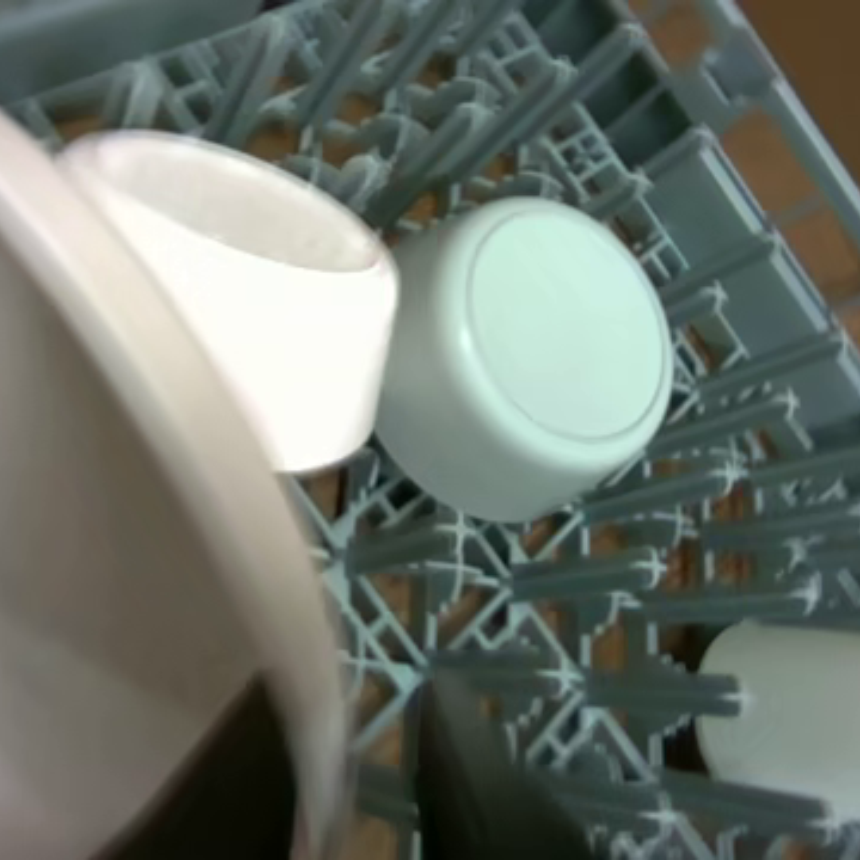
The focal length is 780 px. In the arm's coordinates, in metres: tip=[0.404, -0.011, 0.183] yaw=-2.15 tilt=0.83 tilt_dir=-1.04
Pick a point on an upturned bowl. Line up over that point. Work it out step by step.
Upturned bowl: at (550, 345)
Spot straight below the gripper: (116, 680)
Gap right in the image ≈ 0.111 m
Gap up in the image ≈ 0.104 m
Image right, in the arm's axes = (cos(yaw), sin(yaw)) = (cos(-2.15), sin(-2.15)) = (-0.547, -0.837)
Image up, in the arm's axes = (-sin(yaw), cos(yaw)) = (0.837, -0.547)
Move = gap right × image right + gap up × image up = 0.111 × (-0.547, -0.837) + 0.104 × (0.837, -0.547) = (0.026, -0.150) m
Goal = tip + move = (0.404, -0.011) + (0.026, -0.150) = (0.430, -0.161) m
Distance to move = √(0.026² + (-0.150)²) = 0.152 m
Lined up before the move (within 0.02 m)? 0.152 ≥ 0.02, so no
